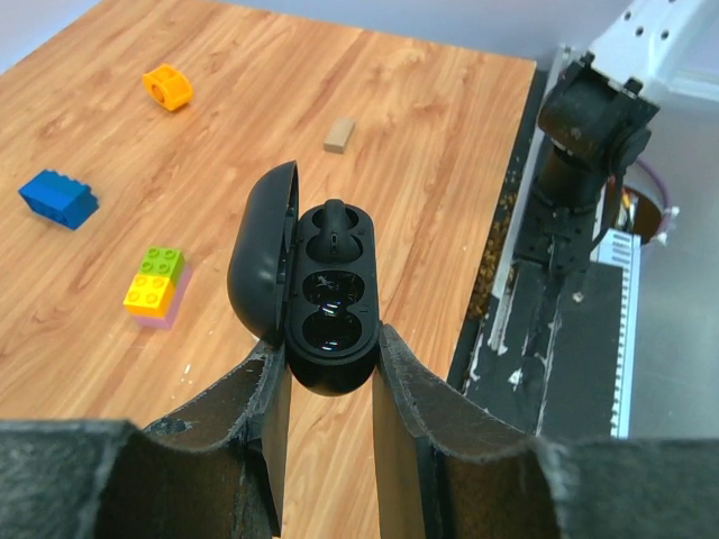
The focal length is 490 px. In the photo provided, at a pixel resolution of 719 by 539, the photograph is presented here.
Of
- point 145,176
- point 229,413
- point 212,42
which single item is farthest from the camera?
point 212,42

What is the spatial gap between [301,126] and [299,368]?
53.0cm

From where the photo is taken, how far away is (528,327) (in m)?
0.444

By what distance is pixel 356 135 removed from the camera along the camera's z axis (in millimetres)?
596

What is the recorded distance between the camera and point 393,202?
0.531 m

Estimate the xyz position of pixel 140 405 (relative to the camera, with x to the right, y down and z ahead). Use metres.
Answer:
(-0.182, 0.113, 0.393)

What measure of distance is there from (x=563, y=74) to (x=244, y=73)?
0.428 m

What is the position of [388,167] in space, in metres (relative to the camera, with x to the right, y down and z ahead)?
(0.032, -0.117, 0.563)

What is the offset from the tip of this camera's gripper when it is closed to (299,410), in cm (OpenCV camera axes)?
(-4.2, 9.6, 24.6)

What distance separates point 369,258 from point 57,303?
0.427 metres

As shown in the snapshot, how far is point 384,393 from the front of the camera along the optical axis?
3.95 inches

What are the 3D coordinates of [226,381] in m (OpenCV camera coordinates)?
(-0.026, 0.022, 0.094)

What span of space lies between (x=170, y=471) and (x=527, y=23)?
0.803m

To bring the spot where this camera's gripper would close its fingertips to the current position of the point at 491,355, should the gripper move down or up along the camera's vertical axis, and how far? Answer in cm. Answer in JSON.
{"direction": "down", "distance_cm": 5.6}

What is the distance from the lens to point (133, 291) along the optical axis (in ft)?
1.346

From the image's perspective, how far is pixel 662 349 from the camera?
43.2 centimetres

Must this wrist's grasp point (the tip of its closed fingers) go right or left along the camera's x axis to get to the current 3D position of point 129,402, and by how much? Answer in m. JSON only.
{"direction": "left", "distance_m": 0.184}

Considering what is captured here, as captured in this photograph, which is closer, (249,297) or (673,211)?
(249,297)

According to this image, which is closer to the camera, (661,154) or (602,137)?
(602,137)

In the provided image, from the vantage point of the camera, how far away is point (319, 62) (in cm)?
68.7

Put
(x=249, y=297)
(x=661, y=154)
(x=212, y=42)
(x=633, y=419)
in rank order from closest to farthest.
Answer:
1. (x=249, y=297)
2. (x=633, y=419)
3. (x=661, y=154)
4. (x=212, y=42)

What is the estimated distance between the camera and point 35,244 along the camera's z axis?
489mm

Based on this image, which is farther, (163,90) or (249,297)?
(163,90)

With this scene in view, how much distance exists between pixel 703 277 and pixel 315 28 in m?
0.610

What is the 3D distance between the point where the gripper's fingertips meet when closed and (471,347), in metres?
0.311

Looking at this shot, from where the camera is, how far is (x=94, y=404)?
0.392 m

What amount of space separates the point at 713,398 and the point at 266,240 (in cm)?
44.2
